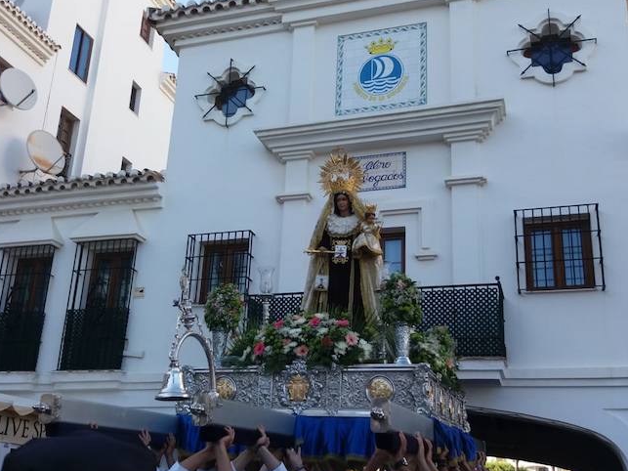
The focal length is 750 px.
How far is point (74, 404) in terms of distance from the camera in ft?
15.7

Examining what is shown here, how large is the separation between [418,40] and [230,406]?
9806 mm

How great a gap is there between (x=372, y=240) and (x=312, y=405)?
199 cm

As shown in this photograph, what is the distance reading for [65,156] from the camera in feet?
67.6

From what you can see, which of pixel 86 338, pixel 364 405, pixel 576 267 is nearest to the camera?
pixel 364 405

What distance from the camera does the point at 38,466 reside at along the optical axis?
4.86 ft

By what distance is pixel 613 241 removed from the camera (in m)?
11.1

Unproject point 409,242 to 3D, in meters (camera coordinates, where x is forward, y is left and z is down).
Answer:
(12.06, -1.53, 0.12)

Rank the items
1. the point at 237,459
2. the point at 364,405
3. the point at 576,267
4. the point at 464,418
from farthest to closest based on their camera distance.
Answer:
the point at 576,267 → the point at 464,418 → the point at 364,405 → the point at 237,459

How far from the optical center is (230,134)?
14.1 m

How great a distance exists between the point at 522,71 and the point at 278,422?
8.46 metres

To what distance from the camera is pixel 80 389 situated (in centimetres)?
1303

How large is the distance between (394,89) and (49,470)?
1222 cm

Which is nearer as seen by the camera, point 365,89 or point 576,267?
point 576,267

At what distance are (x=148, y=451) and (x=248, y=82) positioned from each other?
13125 mm

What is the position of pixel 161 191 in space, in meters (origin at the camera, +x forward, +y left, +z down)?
(13.95, 2.81, -0.82)

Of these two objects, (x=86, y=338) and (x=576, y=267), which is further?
(x=86, y=338)

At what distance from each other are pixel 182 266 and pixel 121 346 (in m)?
1.71

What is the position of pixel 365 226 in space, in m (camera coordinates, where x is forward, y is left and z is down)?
(8.29, -0.57, -0.10)

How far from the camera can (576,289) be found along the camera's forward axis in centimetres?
1092

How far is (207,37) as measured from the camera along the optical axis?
49.3 feet

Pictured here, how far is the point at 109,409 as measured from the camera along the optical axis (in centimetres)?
530

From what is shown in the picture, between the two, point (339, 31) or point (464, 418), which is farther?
point (339, 31)
